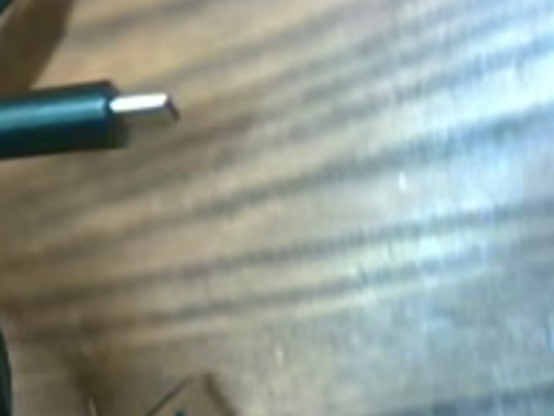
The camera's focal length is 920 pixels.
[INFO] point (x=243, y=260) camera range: 14 centimetres.
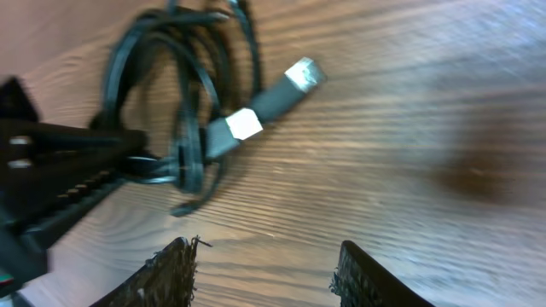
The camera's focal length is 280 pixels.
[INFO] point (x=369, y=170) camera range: 13 centimetres.
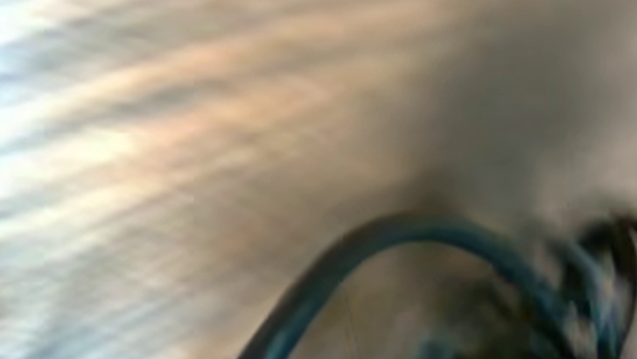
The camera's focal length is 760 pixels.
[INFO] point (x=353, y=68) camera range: 15 centimetres.
